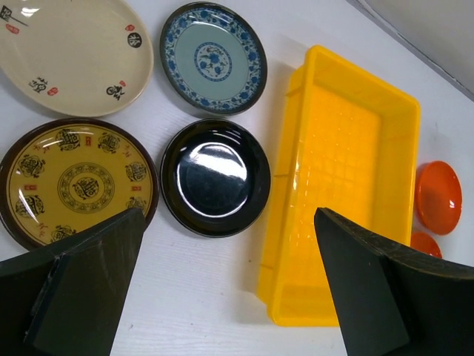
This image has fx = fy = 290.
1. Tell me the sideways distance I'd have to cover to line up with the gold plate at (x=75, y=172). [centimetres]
Left: 16.9 centimetres.
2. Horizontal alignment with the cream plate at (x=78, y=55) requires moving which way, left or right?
Left.
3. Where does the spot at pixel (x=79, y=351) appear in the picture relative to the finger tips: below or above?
Below.
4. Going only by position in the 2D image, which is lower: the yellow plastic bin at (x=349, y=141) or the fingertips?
The fingertips.
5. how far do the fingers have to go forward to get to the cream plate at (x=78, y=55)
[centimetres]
22.8 centimetres.
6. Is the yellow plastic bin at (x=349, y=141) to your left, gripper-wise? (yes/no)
No.
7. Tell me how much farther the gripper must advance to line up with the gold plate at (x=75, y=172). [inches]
4.8 inches.
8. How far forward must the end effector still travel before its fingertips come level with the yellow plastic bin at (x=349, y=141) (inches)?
11.1 inches.
